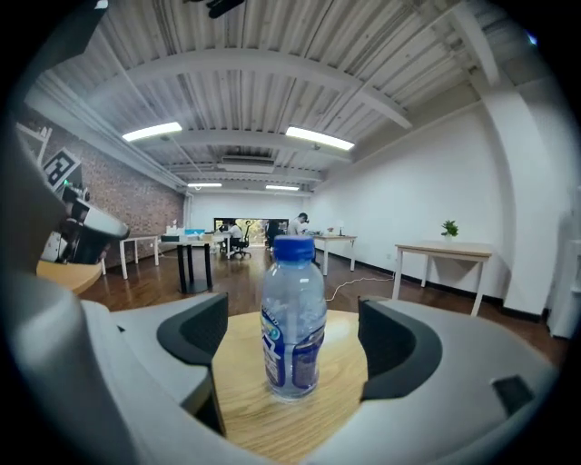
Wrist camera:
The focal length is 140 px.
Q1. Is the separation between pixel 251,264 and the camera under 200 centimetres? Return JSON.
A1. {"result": false}

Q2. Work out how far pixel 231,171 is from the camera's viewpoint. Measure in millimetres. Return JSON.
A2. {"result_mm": 3787}

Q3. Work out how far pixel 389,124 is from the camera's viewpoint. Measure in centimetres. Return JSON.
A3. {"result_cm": 190.2}

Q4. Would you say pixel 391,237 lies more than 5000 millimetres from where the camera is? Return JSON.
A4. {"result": false}

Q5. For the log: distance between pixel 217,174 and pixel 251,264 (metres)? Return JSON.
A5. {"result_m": 3.372}

